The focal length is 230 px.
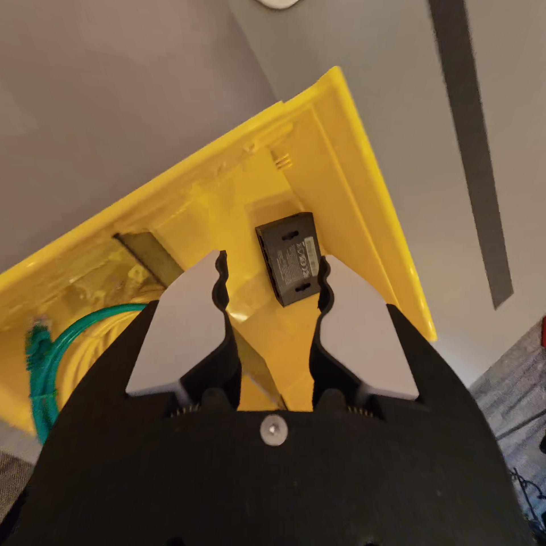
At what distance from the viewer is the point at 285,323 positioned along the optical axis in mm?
268

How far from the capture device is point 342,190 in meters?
0.166

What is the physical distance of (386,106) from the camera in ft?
0.778

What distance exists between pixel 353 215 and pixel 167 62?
18.3 cm

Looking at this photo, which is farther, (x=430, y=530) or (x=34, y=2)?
(x=34, y=2)

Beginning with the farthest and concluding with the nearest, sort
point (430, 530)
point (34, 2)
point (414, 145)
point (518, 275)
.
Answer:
1. point (518, 275)
2. point (414, 145)
3. point (34, 2)
4. point (430, 530)

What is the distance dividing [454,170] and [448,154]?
2.2cm

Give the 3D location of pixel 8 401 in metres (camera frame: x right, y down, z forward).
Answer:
(-0.181, 0.088, 0.157)

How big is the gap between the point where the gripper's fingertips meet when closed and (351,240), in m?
0.091

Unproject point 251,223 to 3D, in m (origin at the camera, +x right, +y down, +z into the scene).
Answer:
(-0.021, -0.049, 0.224)

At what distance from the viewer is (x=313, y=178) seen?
0.187 m

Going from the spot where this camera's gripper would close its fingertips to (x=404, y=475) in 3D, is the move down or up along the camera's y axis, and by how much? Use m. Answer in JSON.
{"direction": "down", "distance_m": 0.048}

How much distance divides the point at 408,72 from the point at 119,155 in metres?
0.287

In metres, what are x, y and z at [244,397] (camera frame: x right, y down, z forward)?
(-0.027, 0.118, 0.218)

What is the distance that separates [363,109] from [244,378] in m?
0.296

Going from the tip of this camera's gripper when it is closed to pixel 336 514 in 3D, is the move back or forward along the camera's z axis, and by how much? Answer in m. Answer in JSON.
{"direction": "back", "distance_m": 0.104}

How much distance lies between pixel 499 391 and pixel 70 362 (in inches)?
110.67

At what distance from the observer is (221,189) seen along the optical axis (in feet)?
0.680

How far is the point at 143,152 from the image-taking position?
0.184m

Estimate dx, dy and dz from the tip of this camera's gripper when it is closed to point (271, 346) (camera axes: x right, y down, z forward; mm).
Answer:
(-2, 97, 127)

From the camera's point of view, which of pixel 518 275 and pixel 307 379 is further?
pixel 518 275

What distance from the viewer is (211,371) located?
0.068m

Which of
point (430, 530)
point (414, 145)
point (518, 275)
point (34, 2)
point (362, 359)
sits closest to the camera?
point (430, 530)

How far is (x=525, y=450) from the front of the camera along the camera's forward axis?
2.398 meters

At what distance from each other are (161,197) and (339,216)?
135mm

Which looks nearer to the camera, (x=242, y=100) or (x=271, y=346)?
(x=242, y=100)

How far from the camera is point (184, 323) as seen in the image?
0.079m
